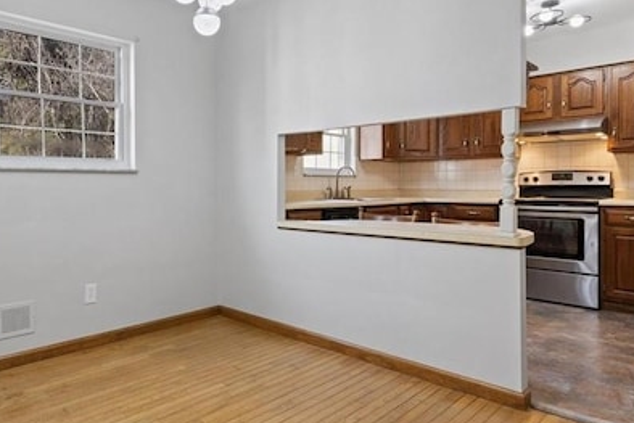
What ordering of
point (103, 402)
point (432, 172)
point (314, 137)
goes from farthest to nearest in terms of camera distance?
point (432, 172)
point (314, 137)
point (103, 402)

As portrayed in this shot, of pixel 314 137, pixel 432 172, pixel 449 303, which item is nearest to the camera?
pixel 449 303

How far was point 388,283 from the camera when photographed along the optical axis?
11.0ft

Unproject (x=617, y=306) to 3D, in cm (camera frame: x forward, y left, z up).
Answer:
(492, -266, -84)

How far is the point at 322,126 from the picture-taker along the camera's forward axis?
3.62 metres

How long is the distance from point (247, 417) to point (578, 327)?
306 centimetres

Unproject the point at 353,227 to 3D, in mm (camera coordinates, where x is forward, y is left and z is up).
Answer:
(3581, -238, -110)

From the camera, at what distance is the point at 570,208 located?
16.5ft

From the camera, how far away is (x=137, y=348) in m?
3.46

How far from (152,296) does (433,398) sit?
87.6 inches

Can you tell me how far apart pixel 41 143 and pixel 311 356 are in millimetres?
2422

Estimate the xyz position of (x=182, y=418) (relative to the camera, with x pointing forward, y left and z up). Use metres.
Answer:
(2.48, 0.70, -1.07)

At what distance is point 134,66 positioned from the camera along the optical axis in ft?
11.9

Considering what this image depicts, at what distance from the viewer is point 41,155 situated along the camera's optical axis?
3.14m

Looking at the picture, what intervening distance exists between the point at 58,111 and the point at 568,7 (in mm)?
4384

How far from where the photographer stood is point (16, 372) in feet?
9.56

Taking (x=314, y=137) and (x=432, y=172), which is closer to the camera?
(x=314, y=137)

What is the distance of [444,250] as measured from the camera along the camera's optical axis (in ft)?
10.2

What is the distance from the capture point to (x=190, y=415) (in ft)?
8.28

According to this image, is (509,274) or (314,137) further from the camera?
(314,137)

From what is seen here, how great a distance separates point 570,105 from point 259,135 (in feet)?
11.0

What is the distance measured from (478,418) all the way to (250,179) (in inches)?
94.2
